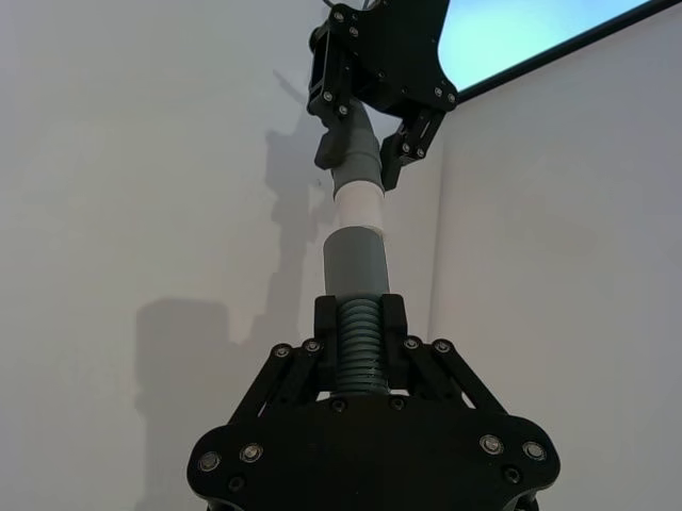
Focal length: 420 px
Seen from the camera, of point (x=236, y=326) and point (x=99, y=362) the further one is point (x=236, y=326).
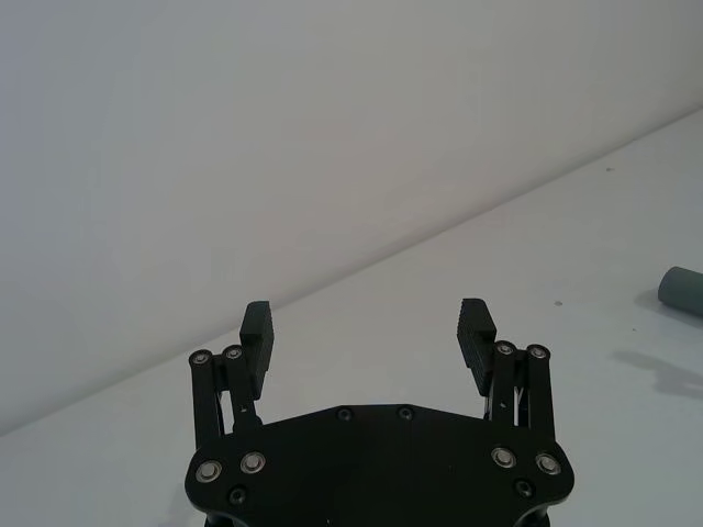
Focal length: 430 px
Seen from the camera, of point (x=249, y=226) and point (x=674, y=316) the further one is point (x=249, y=226).
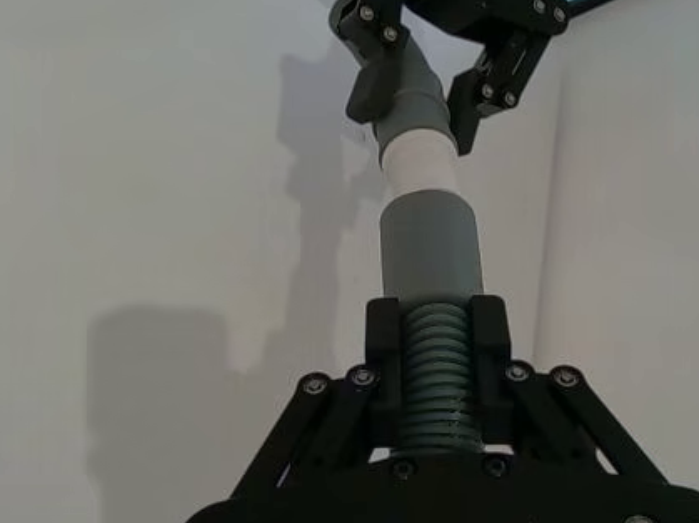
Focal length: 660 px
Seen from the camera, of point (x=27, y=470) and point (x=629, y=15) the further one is point (x=629, y=15).
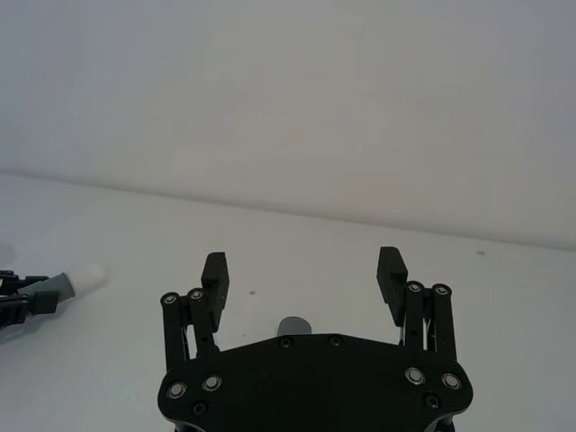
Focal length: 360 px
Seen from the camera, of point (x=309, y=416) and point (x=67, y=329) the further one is point (x=67, y=329).
